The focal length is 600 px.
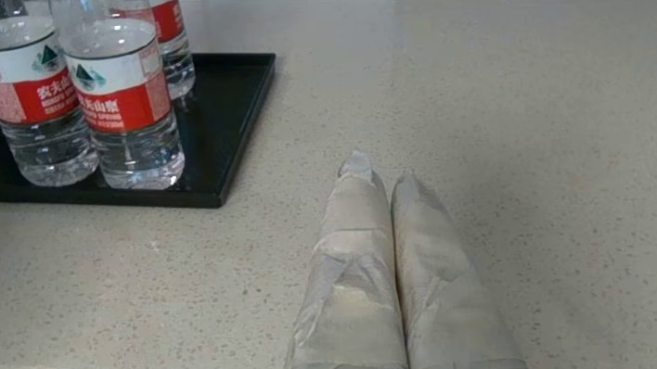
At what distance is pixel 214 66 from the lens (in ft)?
2.090

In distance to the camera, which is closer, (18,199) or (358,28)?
(18,199)

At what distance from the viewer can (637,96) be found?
54.5 centimetres

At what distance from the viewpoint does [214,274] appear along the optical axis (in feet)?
1.286

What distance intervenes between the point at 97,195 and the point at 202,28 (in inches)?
11.94

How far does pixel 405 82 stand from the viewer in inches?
22.65

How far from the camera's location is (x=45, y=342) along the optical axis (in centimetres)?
35.8

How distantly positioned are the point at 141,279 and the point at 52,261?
0.070 meters

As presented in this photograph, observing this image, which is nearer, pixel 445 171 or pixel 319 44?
pixel 445 171

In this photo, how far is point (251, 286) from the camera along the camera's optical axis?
1.253 feet

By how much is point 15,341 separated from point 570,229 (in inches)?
14.44

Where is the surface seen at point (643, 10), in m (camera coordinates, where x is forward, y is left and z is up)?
(0.705, -0.368, 0.202)

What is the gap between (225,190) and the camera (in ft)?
1.506

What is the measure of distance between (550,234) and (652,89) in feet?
0.812

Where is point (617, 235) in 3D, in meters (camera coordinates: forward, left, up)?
(0.400, -0.197, -0.035)

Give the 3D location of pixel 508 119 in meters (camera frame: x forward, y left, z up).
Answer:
(0.517, -0.156, 0.056)

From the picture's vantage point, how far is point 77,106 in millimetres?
468

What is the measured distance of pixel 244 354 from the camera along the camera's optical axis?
338mm

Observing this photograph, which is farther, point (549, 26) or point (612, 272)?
point (549, 26)

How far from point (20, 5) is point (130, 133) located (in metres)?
0.109

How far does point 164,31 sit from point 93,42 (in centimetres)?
15.4
